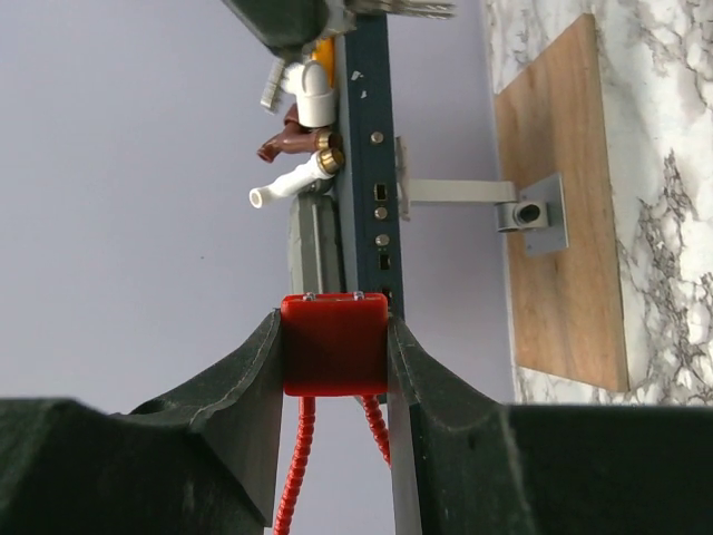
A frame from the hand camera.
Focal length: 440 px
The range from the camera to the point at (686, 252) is 16.0 in.
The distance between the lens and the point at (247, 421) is 3.3 in.
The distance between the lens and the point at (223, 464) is 2.7 in.
